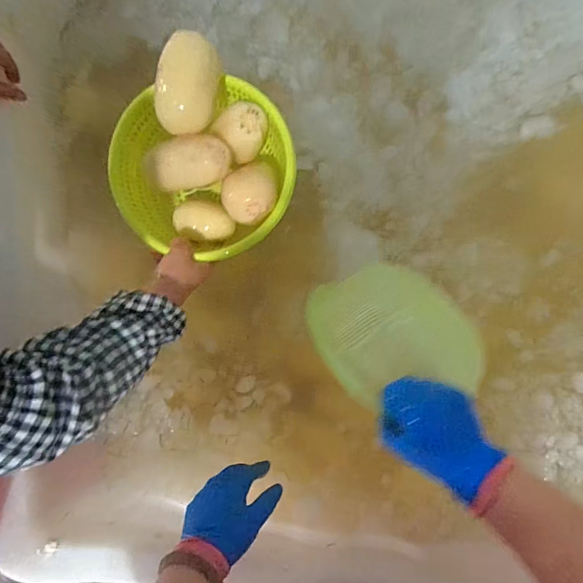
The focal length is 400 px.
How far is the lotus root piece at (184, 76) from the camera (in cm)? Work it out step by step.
Edges: (195, 31), (177, 135)
Physical size ≈ 14.0 cm
Size in the image = √((195 - 177)² + (135 - 31)²) = 106 px
Distance from the camera = focal length × physical size / size in the image = 400 × 14.0 / 106 = 52.8 cm
